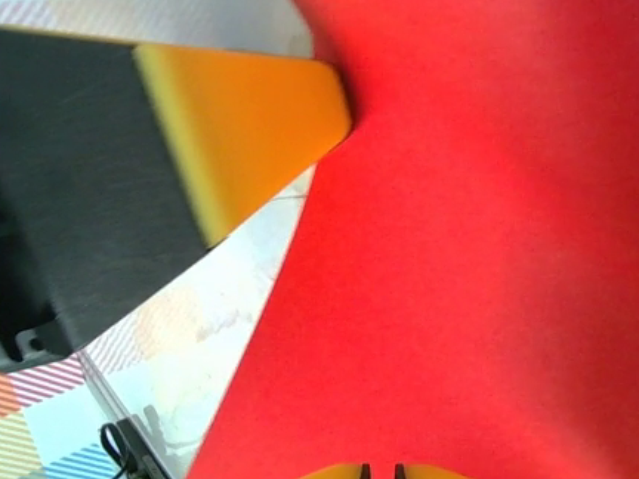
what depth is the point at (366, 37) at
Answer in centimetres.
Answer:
11.4 centimetres
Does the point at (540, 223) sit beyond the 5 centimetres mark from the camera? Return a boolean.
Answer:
true
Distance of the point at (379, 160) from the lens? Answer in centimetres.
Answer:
12.0 centimetres
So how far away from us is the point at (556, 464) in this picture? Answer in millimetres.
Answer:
99 millimetres
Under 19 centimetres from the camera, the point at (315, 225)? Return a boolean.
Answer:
true
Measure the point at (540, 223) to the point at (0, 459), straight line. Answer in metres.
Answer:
0.781 metres
